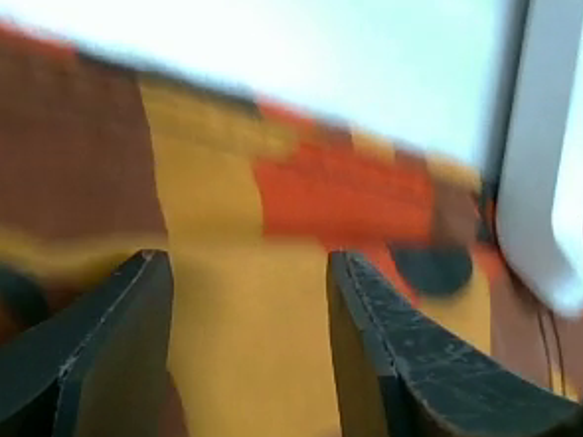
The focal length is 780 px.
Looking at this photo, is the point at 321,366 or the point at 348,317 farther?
the point at 321,366

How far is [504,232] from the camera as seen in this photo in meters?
0.25

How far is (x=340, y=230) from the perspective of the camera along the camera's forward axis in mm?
191

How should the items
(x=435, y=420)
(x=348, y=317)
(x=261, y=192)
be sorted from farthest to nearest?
1. (x=261, y=192)
2. (x=348, y=317)
3. (x=435, y=420)

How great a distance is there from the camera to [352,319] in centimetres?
10.5

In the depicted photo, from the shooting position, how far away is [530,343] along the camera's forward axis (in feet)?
0.81

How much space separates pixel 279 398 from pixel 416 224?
0.224 ft

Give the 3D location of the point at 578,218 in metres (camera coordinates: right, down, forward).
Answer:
(0.091, 0.000, 0.249)

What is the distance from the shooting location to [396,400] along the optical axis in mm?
77

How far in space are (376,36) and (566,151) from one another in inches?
3.04

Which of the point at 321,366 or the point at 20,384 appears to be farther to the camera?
the point at 321,366

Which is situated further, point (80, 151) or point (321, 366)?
point (321, 366)

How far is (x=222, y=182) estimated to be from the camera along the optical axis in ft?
0.55

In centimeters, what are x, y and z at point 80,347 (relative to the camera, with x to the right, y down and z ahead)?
(-2.6, 1.5, 9.4)

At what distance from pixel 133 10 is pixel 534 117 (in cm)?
14.1

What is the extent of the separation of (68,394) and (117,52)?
3.56 inches

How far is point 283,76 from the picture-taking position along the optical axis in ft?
0.61

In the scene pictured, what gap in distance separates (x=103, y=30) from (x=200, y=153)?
3.2cm

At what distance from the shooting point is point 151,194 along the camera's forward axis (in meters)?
0.15

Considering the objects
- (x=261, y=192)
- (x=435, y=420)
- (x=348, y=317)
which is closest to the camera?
(x=435, y=420)

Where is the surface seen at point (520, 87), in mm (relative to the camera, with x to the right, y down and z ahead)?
(74, -42, 248)

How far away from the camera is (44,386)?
8.1cm

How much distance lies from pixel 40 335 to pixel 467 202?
165 mm
